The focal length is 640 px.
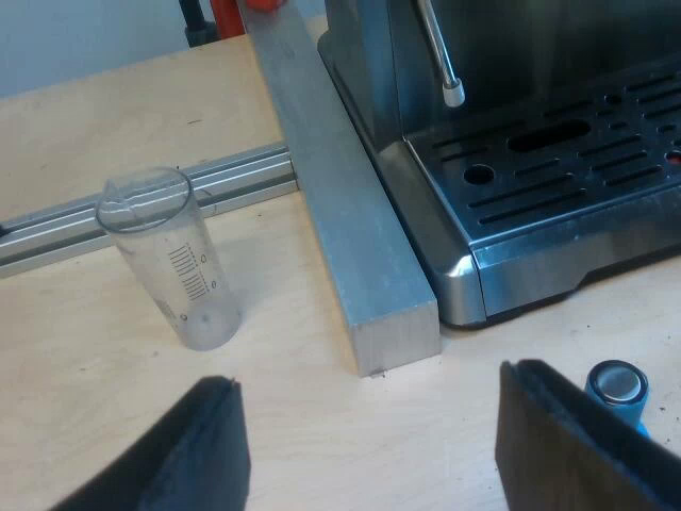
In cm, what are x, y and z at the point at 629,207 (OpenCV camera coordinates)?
(16.1, -3.7, 37.3)

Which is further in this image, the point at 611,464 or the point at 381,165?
the point at 381,165

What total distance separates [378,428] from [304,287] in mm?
120

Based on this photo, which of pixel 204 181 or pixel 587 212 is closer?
pixel 587 212

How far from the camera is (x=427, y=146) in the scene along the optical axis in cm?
43.4

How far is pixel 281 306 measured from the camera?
1.420 ft

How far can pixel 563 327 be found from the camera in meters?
0.388

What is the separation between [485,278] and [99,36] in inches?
41.82

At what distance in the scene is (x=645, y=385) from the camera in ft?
0.919

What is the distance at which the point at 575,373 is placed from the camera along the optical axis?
0.366m

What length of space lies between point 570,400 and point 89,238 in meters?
0.476

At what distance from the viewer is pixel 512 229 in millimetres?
370

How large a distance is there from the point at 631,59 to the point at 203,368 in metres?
0.358

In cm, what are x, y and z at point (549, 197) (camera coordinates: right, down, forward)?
(11.8, -4.4, 38.3)

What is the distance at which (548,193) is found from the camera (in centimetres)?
38.6

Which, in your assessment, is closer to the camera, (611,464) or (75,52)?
(611,464)

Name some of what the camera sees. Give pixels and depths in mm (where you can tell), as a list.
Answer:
- blue tamper [618,385]: 281 mm
- aluminium bar [341,202]: 420 mm
- clear measuring glass [176,266]
- thin steam wand [438,53]: 399 mm
- espresso machine [511,277]: 369 mm

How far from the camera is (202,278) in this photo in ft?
1.236
